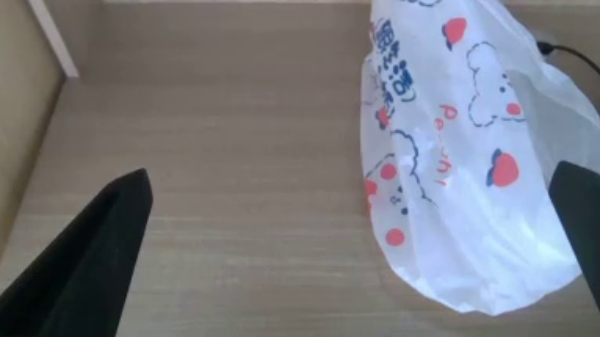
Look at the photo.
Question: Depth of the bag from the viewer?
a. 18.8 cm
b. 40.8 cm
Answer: b

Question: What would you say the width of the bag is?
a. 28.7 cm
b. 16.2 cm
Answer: a

